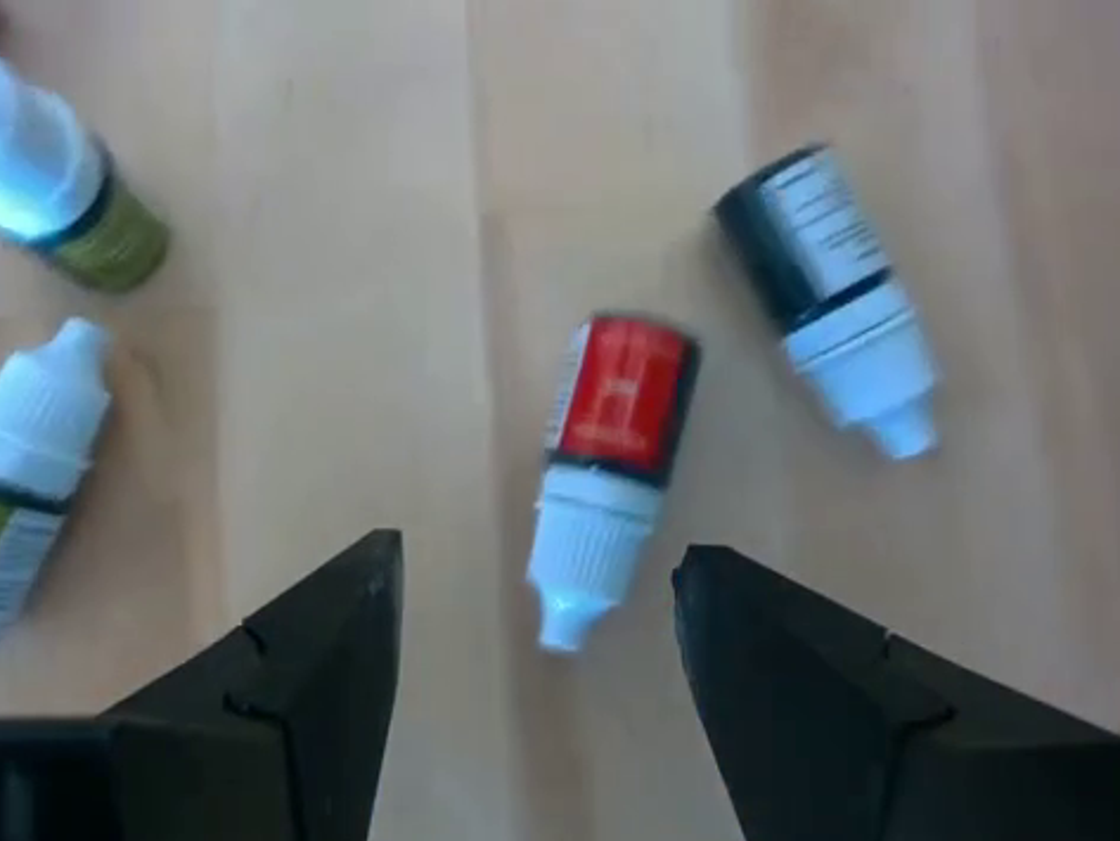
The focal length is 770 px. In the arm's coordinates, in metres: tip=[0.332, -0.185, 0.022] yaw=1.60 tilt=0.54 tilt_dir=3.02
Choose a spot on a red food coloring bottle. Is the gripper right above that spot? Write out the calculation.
Red food coloring bottle: pixel (607, 427)
Spot straight below the gripper: (542, 567)
Offset right in the picture ≈ 0.009 m
Offset up in the picture ≈ 0.021 m
Picture right, in the arm's axes = (cos(yaw), sin(yaw)) = (cos(1.60), sin(1.60)) = (-0.029, 1.000)
Picture up, in the arm's axes = (-sin(yaw), cos(yaw)) = (-1.000, -0.029)
Move = offset right * picture right + offset up * picture up = 0.009 * (-0.029, 1.000) + 0.021 * (-1.000, -0.029) = (-0.021, 0.008) m
New position = tip + move = (0.332, -0.185) + (-0.021, 0.008) = (0.311, -0.177) m
Distance to move = sqrt((-0.021)^2 + 0.008^2) = 0.022 m
Lined up (within 0.02 m)? 0.022 >= 0.02, so no
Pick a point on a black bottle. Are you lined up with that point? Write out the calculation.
Black bottle: pixel (820, 261)
Spot straight below the gripper: (542, 567)
Offset right in the picture ≈ 0.041 m
Offset up in the picture ≈ 0.046 m
Picture right, in the arm's axes = (cos(yaw), sin(yaw)) = (cos(1.60), sin(1.60)) = (-0.029, 1.000)
Picture up, in the arm's axes = (-sin(yaw), cos(yaw)) = (-1.000, -0.029)
Move = offset right * picture right + offset up * picture up = 0.041 * (-0.029, 1.000) + 0.046 * (-1.000, -0.029) = (-0.047, 0.040) m
New position = tip + move = (0.332, -0.185) + (-0.047, 0.040) = (0.285, -0.145) m
Distance to move = sqrt((-0.047)^2 + 0.040^2) = 0.062 m
Lined up (within 0.02 m)? 0.062 >= 0.02, so no
